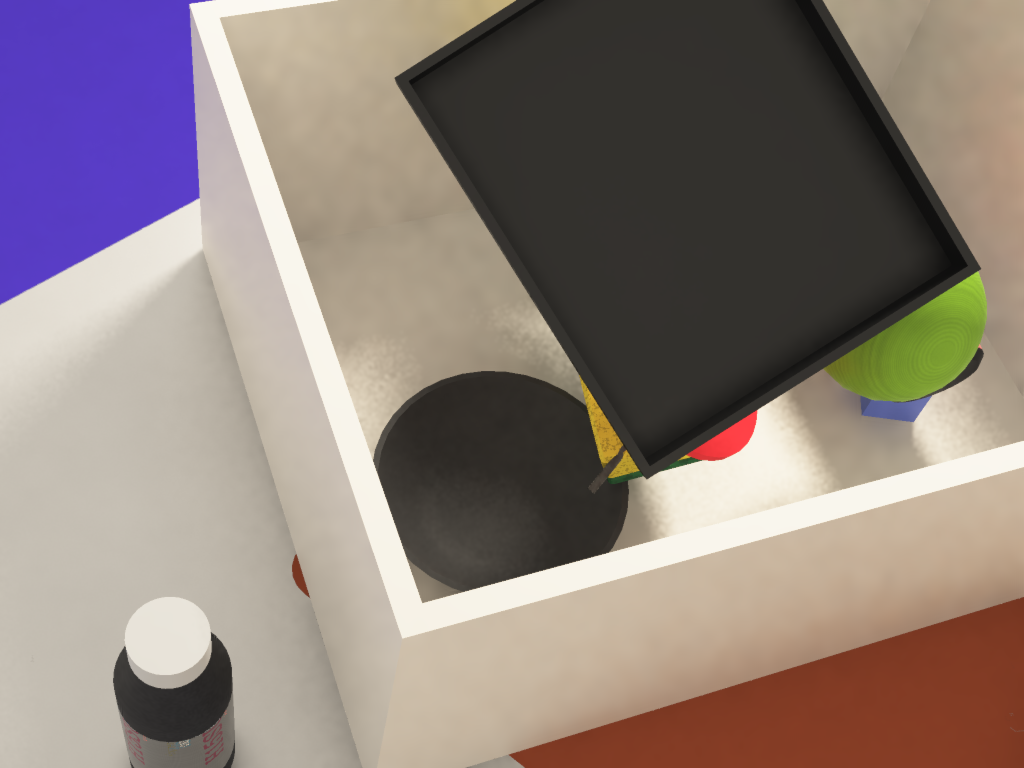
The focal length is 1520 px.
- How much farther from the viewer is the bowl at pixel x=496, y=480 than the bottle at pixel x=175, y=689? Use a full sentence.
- With the bottle at pixel x=175, y=689 set to zero depth, the bowl at pixel x=496, y=480 sits at 17.8 cm.
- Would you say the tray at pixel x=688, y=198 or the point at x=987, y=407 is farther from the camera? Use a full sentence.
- Given the tray at pixel x=688, y=198 and the point at x=987, y=407, the farther one from the lens is the point at x=987, y=407.
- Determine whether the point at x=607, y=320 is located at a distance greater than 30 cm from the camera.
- Yes
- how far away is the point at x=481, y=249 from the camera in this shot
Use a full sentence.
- The estimated depth of the point at x=481, y=249 from the camera is 80.6 cm.
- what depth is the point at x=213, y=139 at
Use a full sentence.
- In this image, the depth of the point at x=213, y=139 is roughly 66.4 cm.
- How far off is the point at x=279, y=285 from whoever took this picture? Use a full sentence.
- From where the picture was taken, the point at x=279, y=285 is about 58.2 cm away.
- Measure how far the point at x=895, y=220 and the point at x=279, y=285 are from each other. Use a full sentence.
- The Euclidean distance from the point at x=895, y=220 to the point at x=279, y=285 measures 24.7 cm.
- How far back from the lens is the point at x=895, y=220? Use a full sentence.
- The point at x=895, y=220 sits 61.3 cm from the camera.
